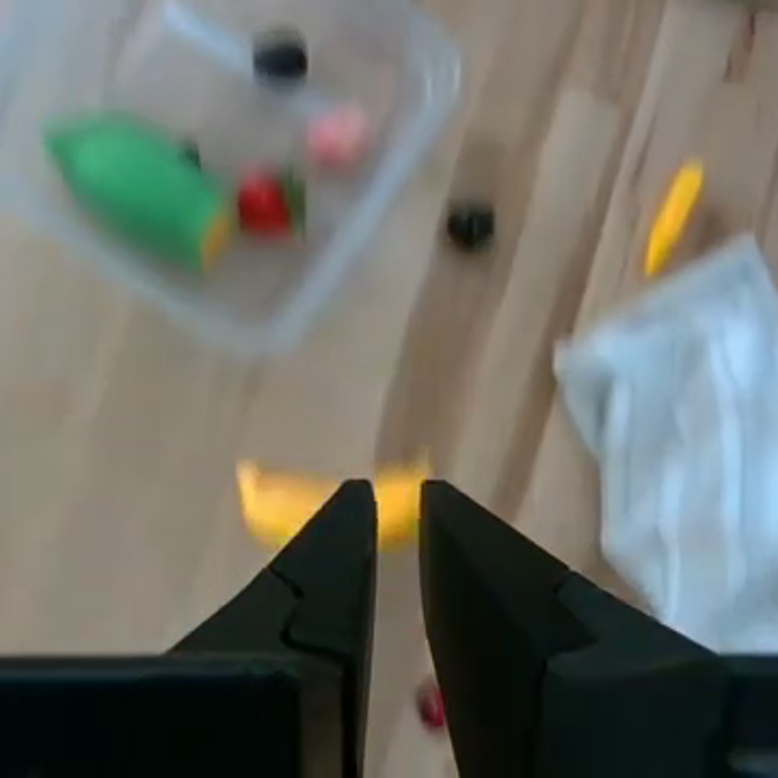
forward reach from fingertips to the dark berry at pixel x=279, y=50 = 28 centimeters
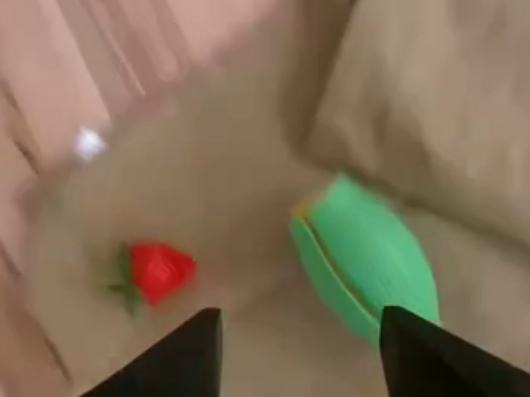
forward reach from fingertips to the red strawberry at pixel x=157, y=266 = 12 centimeters
